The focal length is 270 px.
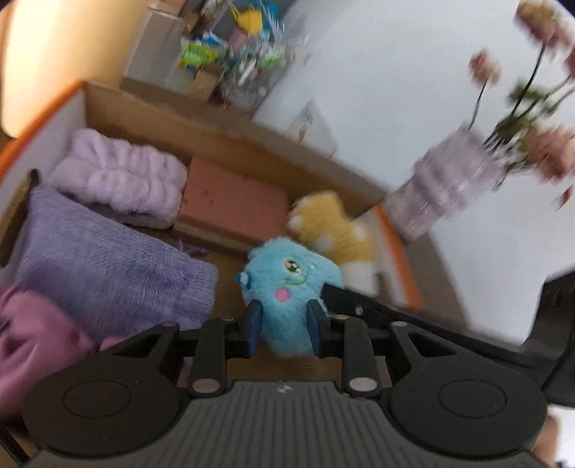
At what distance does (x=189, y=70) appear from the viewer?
1.987 metres

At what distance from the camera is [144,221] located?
0.170 m

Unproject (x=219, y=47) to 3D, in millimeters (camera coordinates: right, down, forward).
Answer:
(-615, -1778, 1965)

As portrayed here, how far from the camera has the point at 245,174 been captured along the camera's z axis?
0.796ft

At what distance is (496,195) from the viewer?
50.4 centimetres

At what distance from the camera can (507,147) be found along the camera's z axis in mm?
312

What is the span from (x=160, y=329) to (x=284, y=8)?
290.2cm

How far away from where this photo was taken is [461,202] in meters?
0.410

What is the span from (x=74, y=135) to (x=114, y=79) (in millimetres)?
77

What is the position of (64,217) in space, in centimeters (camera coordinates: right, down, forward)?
(-12.7, -1.3, 11.5)

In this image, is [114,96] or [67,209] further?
[114,96]

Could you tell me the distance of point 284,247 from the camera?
17.7 centimetres

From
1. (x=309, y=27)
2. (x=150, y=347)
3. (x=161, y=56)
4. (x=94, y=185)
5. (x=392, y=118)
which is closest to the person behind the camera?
(x=150, y=347)

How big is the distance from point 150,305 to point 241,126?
299mm

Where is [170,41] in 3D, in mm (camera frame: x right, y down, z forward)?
(-1317, -2269, 2230)

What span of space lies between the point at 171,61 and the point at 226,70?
73.1cm

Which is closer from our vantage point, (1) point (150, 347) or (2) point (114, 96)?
(1) point (150, 347)

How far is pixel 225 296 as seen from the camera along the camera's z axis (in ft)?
0.650

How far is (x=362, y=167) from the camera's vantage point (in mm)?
923

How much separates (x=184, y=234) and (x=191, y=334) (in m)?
0.115

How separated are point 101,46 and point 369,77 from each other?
3.633 feet

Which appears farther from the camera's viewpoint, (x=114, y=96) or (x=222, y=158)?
(x=222, y=158)

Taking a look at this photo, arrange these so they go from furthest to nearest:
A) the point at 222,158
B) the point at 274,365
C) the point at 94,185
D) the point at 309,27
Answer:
1. the point at 309,27
2. the point at 222,158
3. the point at 274,365
4. the point at 94,185
